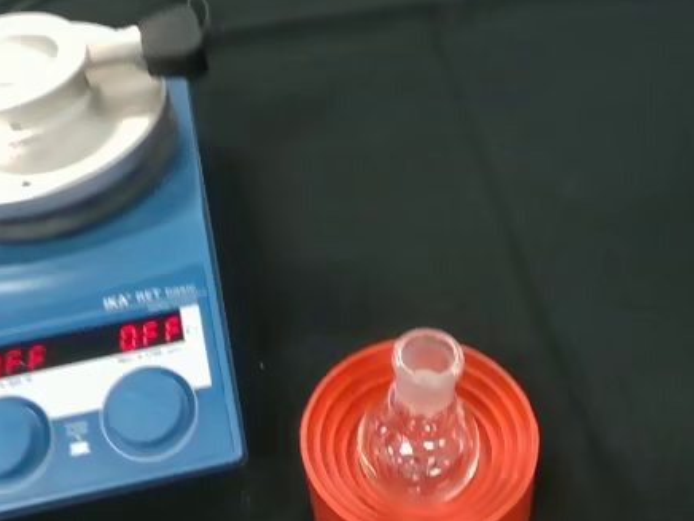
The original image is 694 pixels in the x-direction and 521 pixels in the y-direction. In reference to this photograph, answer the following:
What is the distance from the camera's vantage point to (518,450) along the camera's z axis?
386mm

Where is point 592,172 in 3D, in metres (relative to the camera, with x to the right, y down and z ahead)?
(0.140, -0.050, 0.556)

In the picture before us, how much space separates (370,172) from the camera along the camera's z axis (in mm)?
568

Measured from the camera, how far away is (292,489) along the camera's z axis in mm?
431

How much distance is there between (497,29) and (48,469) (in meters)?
0.413

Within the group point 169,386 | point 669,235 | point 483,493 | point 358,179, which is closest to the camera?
point 483,493

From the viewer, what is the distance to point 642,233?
0.522m

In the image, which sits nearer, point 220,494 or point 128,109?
point 220,494

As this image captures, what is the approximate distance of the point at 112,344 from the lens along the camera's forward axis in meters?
0.437

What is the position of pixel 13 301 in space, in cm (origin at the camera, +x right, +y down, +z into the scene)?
(-15.3, 1.9, 44.7)

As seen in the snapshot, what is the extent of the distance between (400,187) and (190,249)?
148mm

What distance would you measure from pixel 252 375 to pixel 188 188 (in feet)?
0.323

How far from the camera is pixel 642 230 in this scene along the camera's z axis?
1.716 feet

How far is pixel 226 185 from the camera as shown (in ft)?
1.864

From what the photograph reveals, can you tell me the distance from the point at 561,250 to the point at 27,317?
0.888 feet

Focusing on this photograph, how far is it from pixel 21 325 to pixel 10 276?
2.8 cm

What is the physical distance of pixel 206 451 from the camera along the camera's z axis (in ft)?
1.371

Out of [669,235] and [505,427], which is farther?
[669,235]

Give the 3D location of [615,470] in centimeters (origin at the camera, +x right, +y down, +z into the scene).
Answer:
(11.6, 9.1, 42.8)

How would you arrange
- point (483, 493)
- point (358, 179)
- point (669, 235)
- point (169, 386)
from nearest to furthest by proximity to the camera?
point (483, 493) < point (169, 386) < point (669, 235) < point (358, 179)

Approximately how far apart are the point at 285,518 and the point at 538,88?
1.065 ft

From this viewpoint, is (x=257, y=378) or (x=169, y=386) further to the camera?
(x=257, y=378)

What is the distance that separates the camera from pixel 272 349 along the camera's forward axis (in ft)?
1.588
